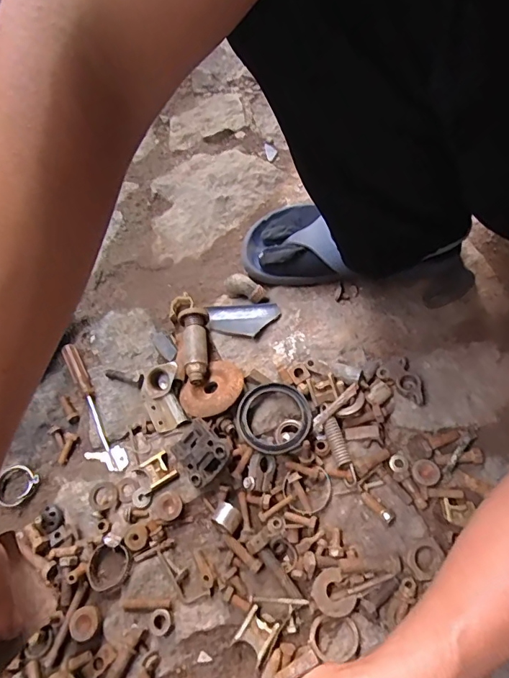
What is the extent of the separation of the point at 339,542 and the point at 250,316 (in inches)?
9.76

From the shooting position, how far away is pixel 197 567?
0.431 m

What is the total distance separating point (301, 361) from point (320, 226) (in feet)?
0.509

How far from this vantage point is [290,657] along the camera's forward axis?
1.293 ft

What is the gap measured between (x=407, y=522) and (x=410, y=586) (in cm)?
5.1

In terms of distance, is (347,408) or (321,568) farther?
(347,408)

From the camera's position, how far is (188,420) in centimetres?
48.6

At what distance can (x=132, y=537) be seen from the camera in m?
0.436

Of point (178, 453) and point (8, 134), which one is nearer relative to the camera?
point (8, 134)

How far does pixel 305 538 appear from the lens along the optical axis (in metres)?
0.439

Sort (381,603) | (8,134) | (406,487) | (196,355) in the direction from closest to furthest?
(8,134) < (381,603) < (406,487) < (196,355)

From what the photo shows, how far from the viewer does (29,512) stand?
456 millimetres

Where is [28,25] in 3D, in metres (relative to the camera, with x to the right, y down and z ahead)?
(-0.071, -0.098, 0.140)

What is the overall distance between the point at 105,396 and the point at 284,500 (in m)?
0.219

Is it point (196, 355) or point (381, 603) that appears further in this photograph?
point (196, 355)

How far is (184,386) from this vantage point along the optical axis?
1.634 feet

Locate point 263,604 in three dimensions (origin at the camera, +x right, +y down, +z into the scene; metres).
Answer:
(0.008, 0.232, 0.418)

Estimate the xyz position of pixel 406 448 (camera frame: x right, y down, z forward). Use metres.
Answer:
(0.154, 0.110, 0.480)

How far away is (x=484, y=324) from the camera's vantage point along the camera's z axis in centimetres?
53.2

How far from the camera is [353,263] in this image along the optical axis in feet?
1.456

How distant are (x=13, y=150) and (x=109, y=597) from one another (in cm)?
40.4

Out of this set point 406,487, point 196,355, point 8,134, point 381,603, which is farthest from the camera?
point 196,355
